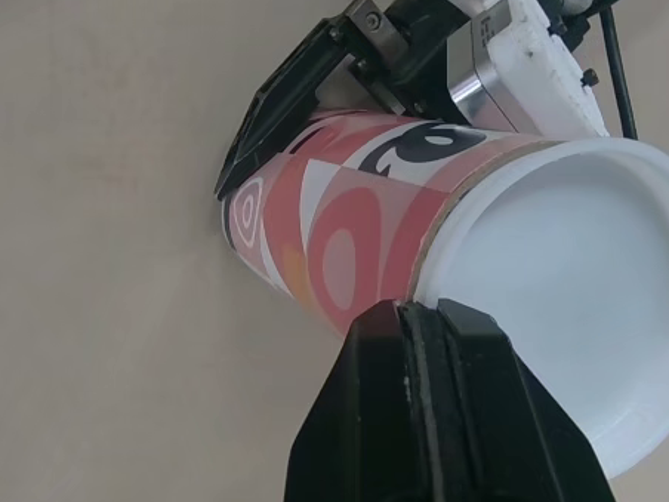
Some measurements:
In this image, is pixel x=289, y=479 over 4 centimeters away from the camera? yep
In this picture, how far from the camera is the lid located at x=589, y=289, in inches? 4.6 inches
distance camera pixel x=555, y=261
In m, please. 0.114 meters
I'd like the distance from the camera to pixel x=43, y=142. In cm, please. 20.0 centimeters
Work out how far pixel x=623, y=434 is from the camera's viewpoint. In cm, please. 12.1 centimeters
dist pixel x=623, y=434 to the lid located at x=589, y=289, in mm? 34 millimeters
